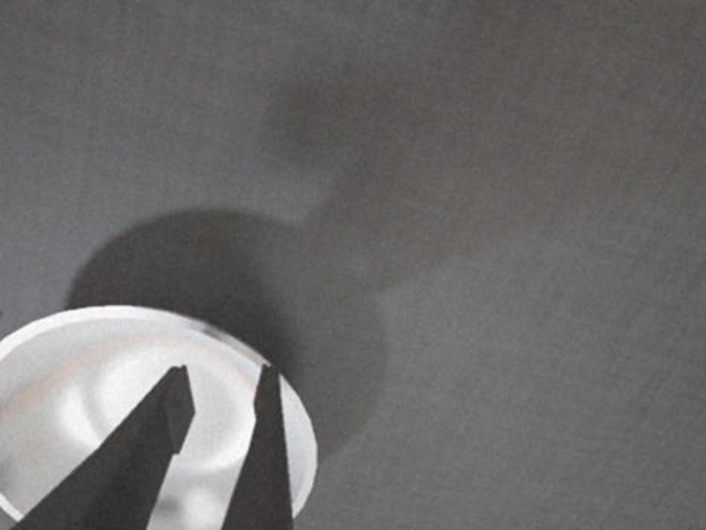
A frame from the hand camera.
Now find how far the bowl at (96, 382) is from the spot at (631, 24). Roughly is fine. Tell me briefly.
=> Best guess: 8 in.
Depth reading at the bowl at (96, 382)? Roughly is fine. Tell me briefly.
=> Around 6 in.
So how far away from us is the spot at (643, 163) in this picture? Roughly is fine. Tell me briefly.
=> 6 in.
